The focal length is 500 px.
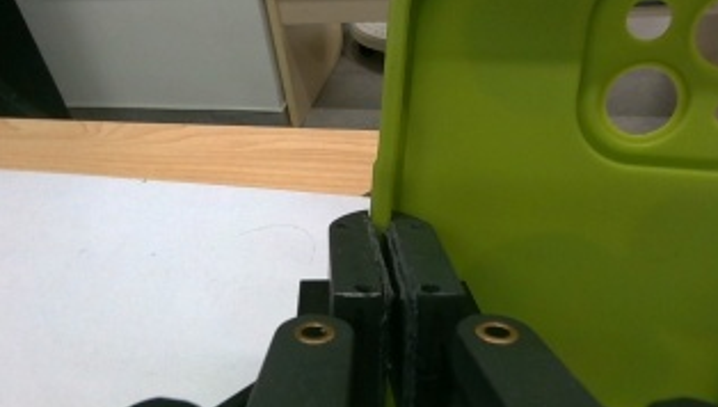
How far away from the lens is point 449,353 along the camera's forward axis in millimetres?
70

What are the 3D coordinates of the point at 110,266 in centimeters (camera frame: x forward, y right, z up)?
(23.8, -12.2, -3.1)

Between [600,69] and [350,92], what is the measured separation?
1.615m

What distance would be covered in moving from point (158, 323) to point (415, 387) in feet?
0.552

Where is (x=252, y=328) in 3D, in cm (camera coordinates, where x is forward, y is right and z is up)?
(20.2, -4.4, -5.2)

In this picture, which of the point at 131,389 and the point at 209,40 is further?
the point at 209,40

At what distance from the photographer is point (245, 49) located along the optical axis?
1.366 meters

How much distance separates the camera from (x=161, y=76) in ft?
4.844

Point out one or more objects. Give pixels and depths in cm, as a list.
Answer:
- green phone case [586, 234]: 9.8 cm

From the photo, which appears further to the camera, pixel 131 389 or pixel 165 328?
pixel 165 328

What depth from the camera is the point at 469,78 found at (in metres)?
0.089

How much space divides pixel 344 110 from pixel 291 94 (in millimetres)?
200

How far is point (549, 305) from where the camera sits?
0.101 m

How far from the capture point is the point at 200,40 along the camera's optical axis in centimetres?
137.3

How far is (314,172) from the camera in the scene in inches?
12.46

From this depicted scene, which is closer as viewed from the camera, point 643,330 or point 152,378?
point 643,330

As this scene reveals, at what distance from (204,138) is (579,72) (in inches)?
12.35

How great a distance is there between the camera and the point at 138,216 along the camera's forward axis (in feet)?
0.875
